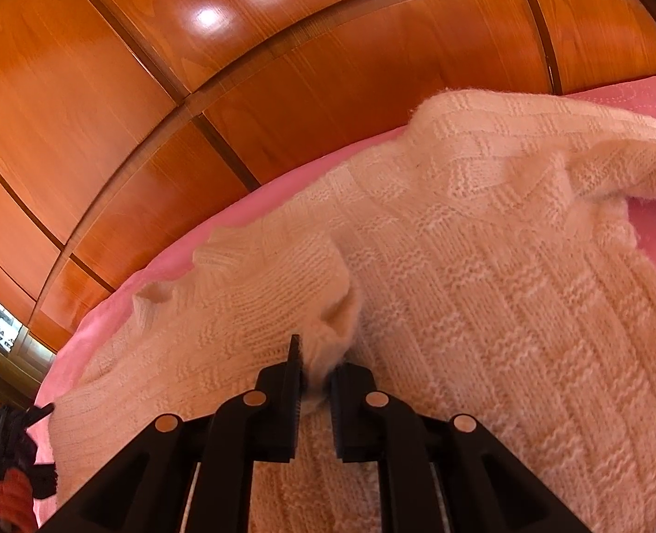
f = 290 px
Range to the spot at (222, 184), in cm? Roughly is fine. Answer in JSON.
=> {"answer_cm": 32}
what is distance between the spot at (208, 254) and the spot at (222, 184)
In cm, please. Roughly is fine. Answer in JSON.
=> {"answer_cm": 13}
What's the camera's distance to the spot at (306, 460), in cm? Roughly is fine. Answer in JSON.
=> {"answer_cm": 10}
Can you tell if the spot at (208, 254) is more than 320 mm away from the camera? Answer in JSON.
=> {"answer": false}
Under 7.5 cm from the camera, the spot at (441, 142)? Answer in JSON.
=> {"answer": false}
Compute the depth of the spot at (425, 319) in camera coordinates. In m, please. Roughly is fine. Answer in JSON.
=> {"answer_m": 0.11}
